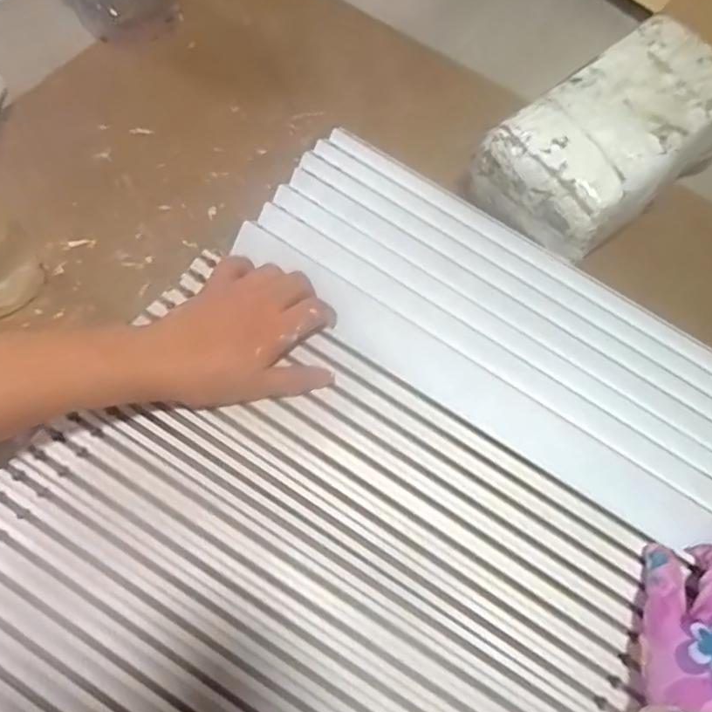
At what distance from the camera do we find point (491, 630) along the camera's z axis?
37.2 centimetres

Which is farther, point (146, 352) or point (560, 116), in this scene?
point (560, 116)

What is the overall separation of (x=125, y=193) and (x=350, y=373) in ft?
0.91

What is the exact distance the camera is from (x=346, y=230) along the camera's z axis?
50.3cm

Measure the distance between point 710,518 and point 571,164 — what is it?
278 mm

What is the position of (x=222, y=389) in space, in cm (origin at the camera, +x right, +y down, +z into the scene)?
(-8.9, 2.3, 40.0)

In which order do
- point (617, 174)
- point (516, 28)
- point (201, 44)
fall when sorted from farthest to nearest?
point (516, 28) → point (201, 44) → point (617, 174)

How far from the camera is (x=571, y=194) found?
45.2 centimetres

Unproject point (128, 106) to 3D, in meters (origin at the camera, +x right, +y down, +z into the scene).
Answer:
(-0.215, -0.236, 0.587)

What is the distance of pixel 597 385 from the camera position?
18.07 inches

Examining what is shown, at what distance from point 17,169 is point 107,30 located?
0.620 ft

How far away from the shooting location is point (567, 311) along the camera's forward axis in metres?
0.49

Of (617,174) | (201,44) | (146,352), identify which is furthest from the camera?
(201,44)

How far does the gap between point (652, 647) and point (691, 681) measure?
2.7 centimetres

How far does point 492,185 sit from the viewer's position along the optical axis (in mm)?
507

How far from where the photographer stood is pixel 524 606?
37.7 cm

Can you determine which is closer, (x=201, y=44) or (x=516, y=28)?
(x=201, y=44)

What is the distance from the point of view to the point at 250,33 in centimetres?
64.5

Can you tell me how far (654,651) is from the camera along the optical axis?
33.7cm

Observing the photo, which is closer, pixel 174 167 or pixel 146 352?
pixel 146 352

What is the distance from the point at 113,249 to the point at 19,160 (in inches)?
5.24

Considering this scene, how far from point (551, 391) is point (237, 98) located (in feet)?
1.35

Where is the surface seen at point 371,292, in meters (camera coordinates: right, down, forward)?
(0.012, -0.050, 0.478)
